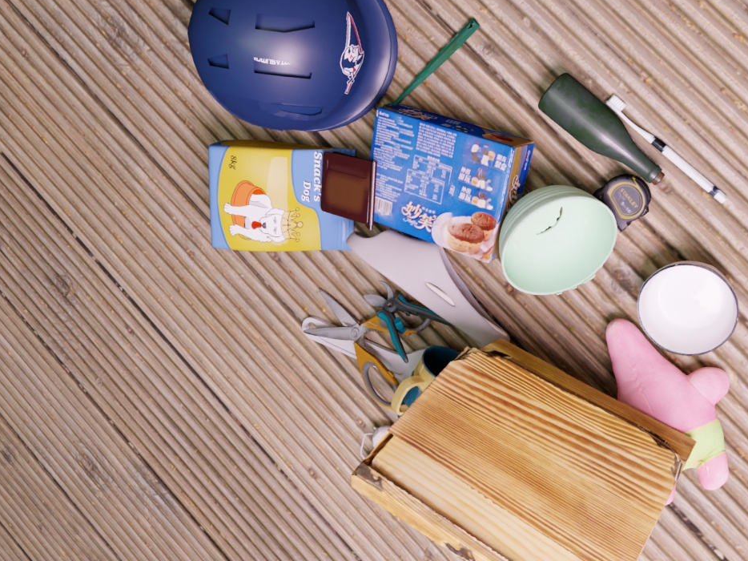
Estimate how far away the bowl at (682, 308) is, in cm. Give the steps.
Edges: (637, 308), (738, 308)
Real span ≈ 12.4 cm
Span in the image = 738 − 637 = 101 px
Focal length ≈ 730 px
Distance = focal length × real span / span in the image = 730 × 12.4 / 101 = 89.6 cm
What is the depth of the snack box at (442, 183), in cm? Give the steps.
Edges: (371, 146), (523, 190)
Real span ≈ 21.0 cm
Span in the image = √((523 − 371)² + (190 − 146)²) = 158 px
Distance = focal length × real span / span in the image = 730 × 21.0 / 158 = 97.0 cm
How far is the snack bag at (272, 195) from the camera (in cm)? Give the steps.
Edges: (210, 223), (354, 223)
Real span ≈ 21.2 cm
Span in the image = 354 − 210 = 144 px
Distance = focal length × real span / span in the image = 730 × 21.2 / 144 = 107.5 cm
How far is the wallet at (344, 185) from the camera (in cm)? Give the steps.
Edges: (324, 152), (369, 229)
Real span ≈ 12.3 cm
Span in the image = √((369 − 324)² + (229 − 152)²) = 89 px
Distance = focal length × real span / span in the image = 730 × 12.3 / 89 = 100.9 cm
